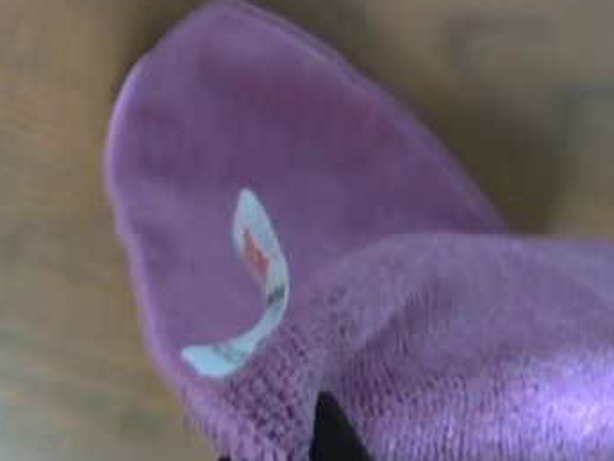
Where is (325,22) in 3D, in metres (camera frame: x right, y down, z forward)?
(0.010, -0.109, 0.301)

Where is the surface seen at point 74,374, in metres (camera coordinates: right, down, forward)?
(-0.103, 0.063, 0.252)

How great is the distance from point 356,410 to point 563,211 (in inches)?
13.40

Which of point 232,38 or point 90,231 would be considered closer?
point 90,231

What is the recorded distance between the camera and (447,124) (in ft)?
1.139

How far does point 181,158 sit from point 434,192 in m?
0.152

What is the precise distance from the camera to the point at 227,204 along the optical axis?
27.6 centimetres

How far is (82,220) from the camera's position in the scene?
24.9 cm

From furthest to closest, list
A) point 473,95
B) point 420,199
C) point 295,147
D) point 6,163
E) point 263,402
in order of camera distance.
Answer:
point 473,95
point 420,199
point 295,147
point 6,163
point 263,402

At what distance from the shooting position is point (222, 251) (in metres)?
0.264

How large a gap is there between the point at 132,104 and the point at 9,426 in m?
0.147

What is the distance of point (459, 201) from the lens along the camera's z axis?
0.350m

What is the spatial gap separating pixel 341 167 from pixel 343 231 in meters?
0.034

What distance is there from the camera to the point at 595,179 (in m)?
0.419

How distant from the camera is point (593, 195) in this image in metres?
0.419

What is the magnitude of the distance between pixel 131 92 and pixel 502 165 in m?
0.236

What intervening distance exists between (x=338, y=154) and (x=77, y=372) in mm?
165

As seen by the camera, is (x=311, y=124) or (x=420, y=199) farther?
(x=420, y=199)

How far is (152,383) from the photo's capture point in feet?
0.886

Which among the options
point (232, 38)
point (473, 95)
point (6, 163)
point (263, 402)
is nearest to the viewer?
point (263, 402)

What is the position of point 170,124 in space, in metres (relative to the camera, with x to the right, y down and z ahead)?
(-0.063, -0.049, 0.262)

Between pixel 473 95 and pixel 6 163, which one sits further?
pixel 473 95

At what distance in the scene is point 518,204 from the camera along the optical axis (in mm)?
382
